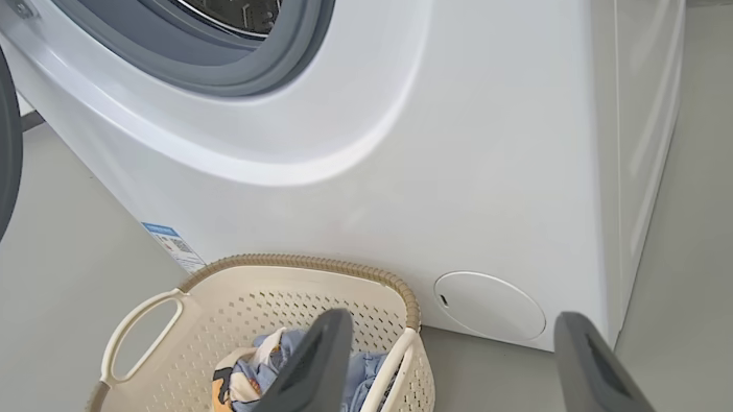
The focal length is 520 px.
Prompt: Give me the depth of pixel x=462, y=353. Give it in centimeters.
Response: I'd estimate 50.0 cm.

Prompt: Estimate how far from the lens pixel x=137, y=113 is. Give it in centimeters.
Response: Depth: 51.7 cm.

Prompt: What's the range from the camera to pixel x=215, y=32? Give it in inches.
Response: Maybe 18.5 in.

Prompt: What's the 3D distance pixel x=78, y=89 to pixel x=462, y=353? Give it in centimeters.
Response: Close to 43.6 cm.

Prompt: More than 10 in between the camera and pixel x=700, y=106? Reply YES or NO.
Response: YES

